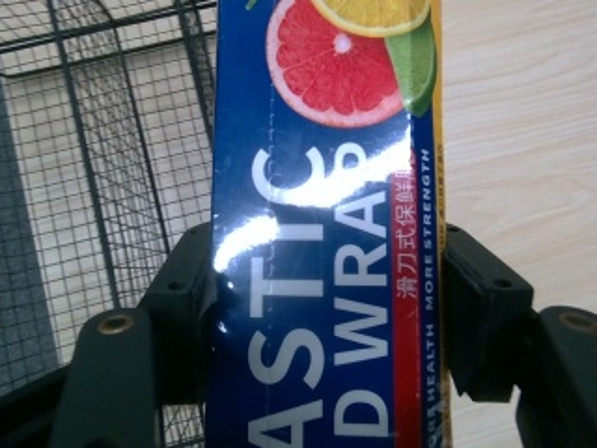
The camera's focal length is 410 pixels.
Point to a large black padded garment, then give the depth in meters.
Large black padded garment not visible.
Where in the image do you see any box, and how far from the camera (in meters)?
323,260, 0.076 m
